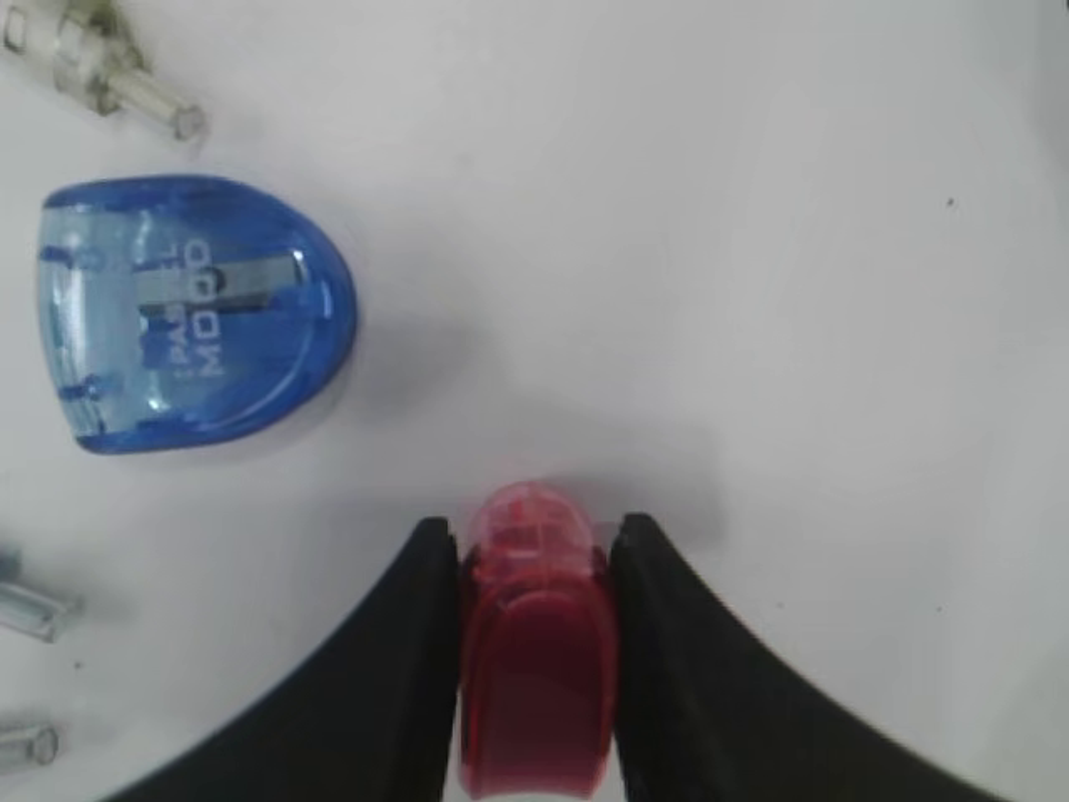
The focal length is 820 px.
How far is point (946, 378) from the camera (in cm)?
14.0
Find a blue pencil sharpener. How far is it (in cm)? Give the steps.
Pixel: (191, 318)
Edges: (186, 176), (210, 444)
Apparent size = √((210 − 186)² + (444 − 176)²) = 269 px
Actual size ≈ 3.6 cm
Depth = focal length × actual size ÷ apparent size = 820 × 3.6 ÷ 269 = 11.0 cm
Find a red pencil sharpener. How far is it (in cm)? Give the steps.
Pixel: (531, 645)
Edges: (461, 640), (616, 642)
Apparent size = √((616 − 461)² + (642 − 640)²) = 155 px
Actual size ≈ 1.9 cm
Depth = focal length × actual size ÷ apparent size = 820 × 1.9 ÷ 155 = 10.1 cm
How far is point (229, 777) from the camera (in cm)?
6.2
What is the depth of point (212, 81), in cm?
12.3
